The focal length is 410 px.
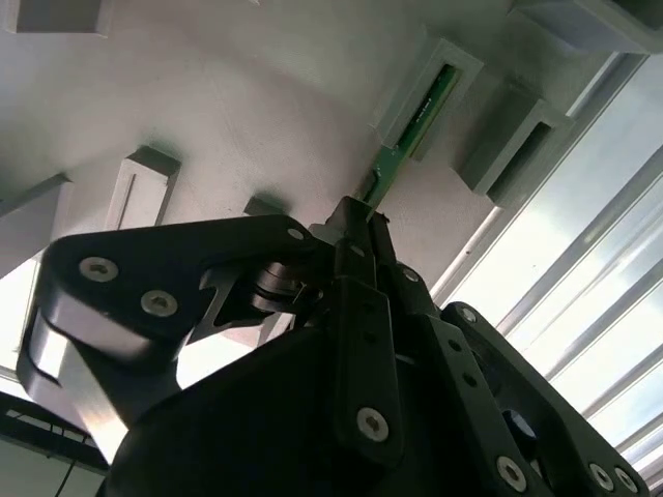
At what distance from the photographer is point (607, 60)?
142mm

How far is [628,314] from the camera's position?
19.7cm

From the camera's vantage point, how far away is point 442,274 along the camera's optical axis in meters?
0.183

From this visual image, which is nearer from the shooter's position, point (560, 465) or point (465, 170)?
point (560, 465)

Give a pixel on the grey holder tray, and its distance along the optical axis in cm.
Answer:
[465,64], 12.1 cm

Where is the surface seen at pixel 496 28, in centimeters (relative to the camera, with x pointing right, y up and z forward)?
(5.6, 7.3, 13.6)

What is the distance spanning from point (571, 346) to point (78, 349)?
0.220 meters

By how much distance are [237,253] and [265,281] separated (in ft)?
0.055

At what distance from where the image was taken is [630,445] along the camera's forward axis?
0.243m

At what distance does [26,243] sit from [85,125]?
0.170 feet

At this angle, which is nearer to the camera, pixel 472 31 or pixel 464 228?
pixel 472 31

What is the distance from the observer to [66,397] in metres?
0.076

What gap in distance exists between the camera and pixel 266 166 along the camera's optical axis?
16.0cm

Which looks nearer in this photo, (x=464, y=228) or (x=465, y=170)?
(x=465, y=170)

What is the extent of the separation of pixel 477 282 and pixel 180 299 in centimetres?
15.1

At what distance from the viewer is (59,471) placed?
3.650 feet

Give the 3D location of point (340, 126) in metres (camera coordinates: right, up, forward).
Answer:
(0.004, 0.044, 0.152)

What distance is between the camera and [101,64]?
0.144 meters
